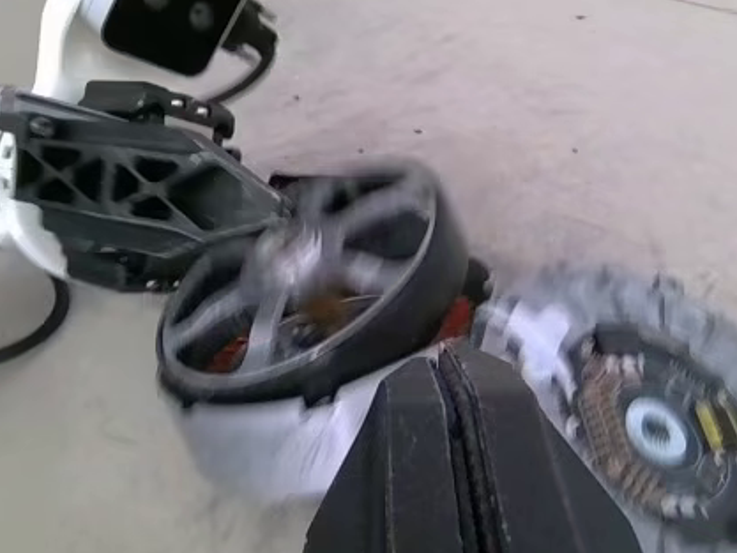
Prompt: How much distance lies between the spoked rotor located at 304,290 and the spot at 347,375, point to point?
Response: 2.9 cm

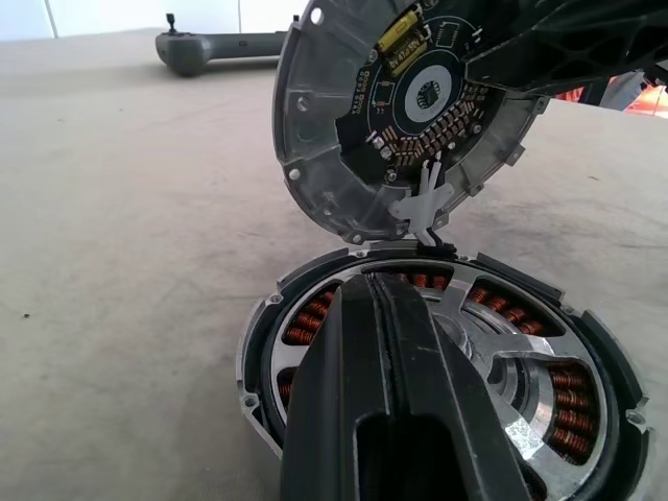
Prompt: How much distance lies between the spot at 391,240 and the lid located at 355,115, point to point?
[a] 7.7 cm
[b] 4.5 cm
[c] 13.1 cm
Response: [b]

